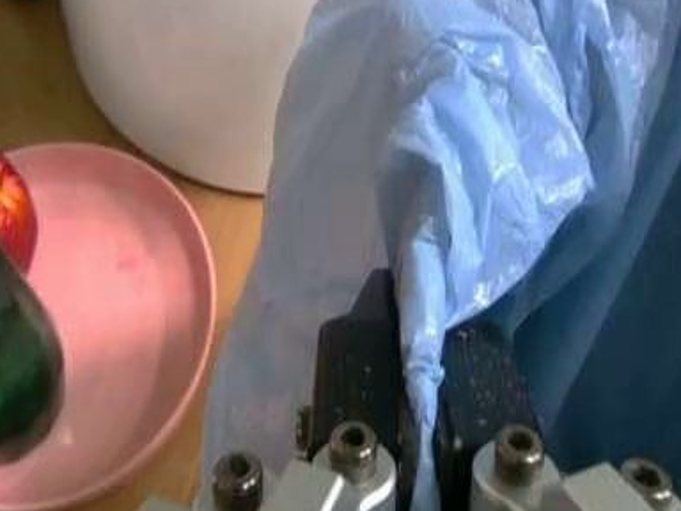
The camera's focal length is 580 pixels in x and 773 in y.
depth at the pink dish at 139,318: 40.8 centimeters.
relative depth pixel 121,126 wrt pixel 412,226: 37.3 centimeters.
Euclidean the pink dish at 139,318–pixel 490,117: 34.2 centimeters.
